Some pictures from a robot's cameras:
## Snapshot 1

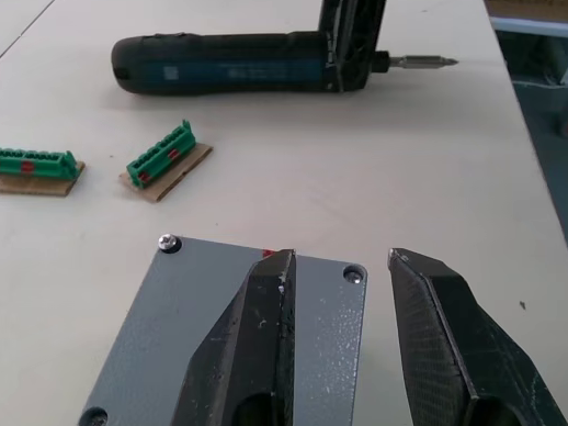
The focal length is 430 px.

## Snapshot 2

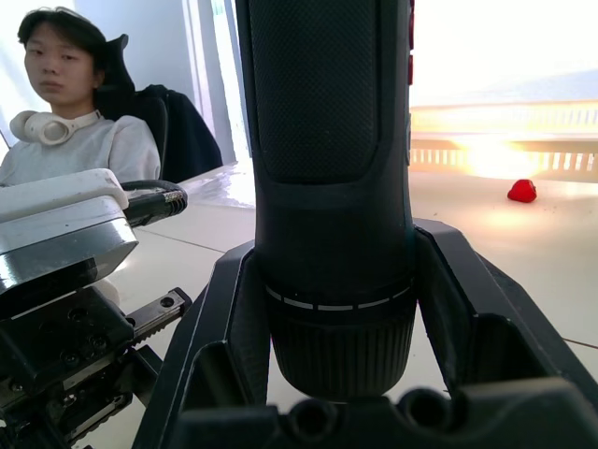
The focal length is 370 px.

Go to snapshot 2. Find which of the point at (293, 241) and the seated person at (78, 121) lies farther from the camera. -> seated person at (78, 121)
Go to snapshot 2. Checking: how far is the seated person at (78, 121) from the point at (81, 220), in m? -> 1.054
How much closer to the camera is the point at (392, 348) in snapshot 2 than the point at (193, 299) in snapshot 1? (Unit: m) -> 0.056
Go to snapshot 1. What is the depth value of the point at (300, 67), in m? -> 0.275
